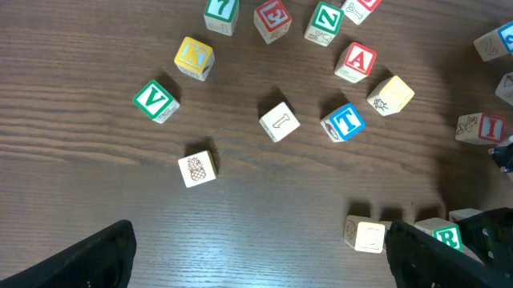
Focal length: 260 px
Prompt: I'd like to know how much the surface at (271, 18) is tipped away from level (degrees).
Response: 1°.

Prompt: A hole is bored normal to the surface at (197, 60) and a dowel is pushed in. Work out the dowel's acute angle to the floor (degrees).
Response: 88°.

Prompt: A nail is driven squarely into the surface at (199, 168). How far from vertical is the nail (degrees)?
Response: 1°.

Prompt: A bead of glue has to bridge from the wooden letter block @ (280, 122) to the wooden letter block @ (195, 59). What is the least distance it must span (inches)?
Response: 3 inches.

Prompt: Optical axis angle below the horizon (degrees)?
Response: 85°.

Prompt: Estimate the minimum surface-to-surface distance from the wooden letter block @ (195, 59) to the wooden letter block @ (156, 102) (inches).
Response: 1 inch.

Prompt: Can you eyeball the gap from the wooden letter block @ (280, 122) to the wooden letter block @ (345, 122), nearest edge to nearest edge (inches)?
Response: 1 inch.

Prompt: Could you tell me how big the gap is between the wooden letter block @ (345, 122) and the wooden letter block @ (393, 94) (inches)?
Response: 1 inch.

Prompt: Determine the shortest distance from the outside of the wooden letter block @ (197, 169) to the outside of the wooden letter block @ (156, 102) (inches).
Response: 2 inches.

